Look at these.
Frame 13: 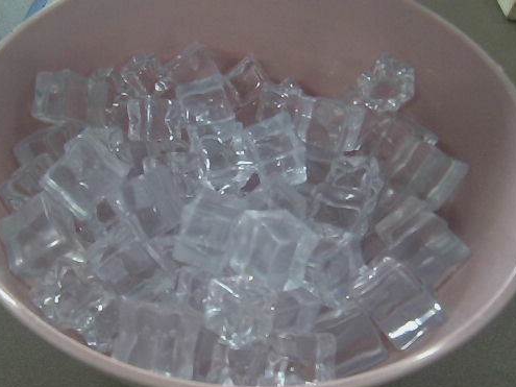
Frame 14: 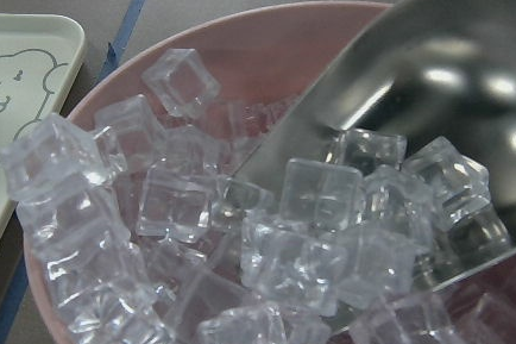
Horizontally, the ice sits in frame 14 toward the left.
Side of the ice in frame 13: right.
